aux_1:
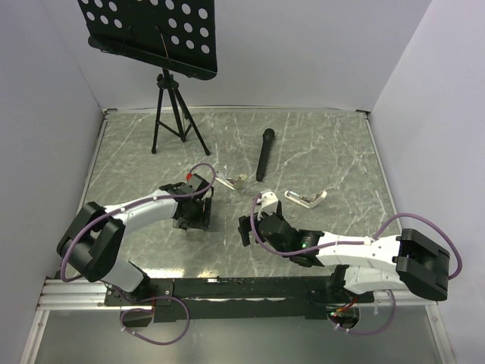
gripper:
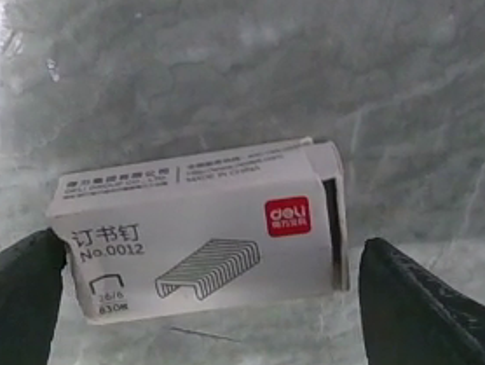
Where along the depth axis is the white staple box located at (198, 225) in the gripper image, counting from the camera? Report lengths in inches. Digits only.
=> 5.3
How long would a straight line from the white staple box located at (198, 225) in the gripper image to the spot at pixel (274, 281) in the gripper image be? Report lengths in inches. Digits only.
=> 0.8
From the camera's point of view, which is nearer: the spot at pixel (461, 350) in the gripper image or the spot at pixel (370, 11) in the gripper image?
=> spot at pixel (461, 350) in the gripper image
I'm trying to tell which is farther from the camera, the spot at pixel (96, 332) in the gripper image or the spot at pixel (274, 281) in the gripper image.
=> spot at pixel (96, 332) in the gripper image
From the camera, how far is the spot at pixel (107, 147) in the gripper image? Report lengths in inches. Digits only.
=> 5.5
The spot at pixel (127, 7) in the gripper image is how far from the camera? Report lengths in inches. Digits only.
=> 4.9
